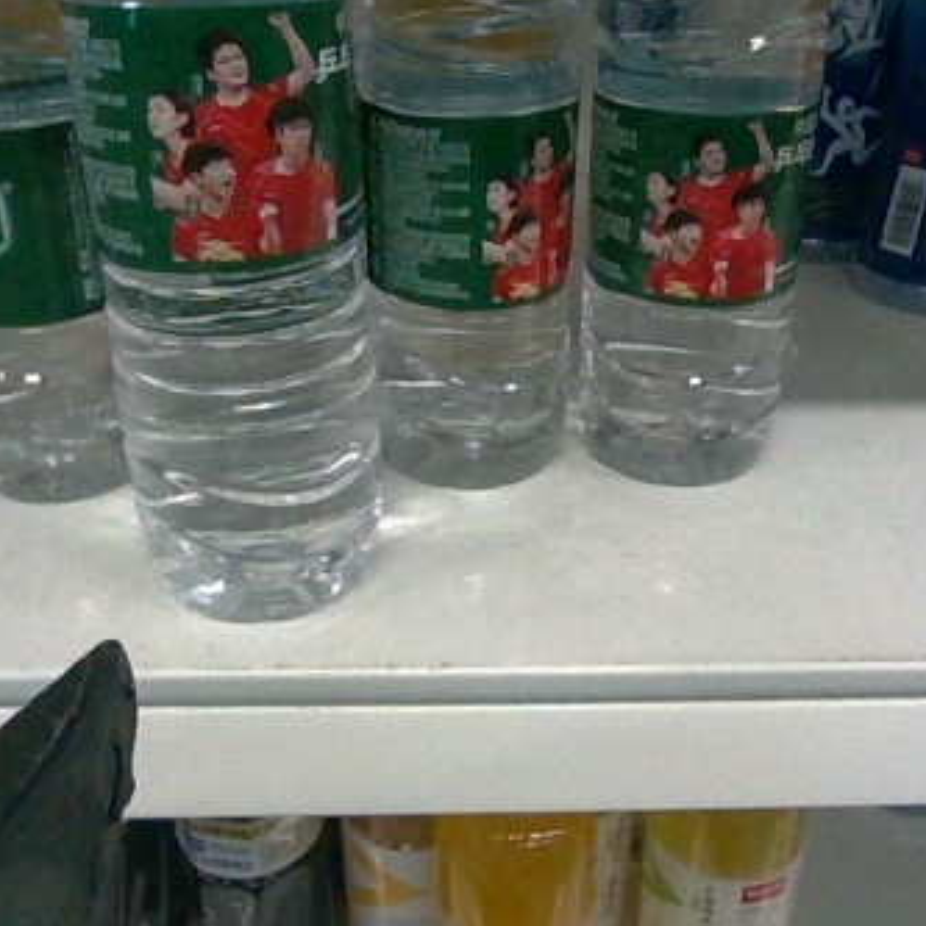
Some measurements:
the green label at (696, 201) grasp width = 2 inches
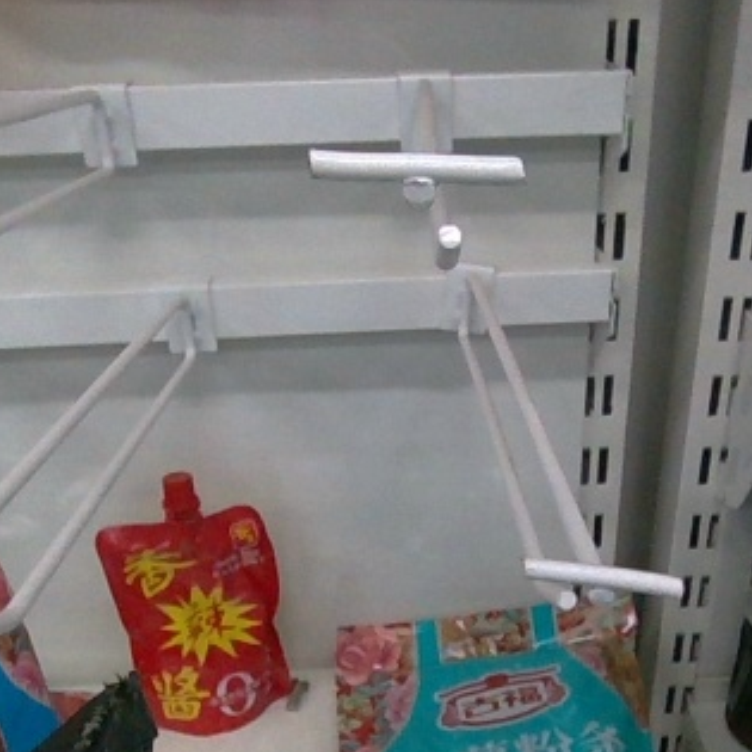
the red pouch at (189, 576) grasp width = 4 inches
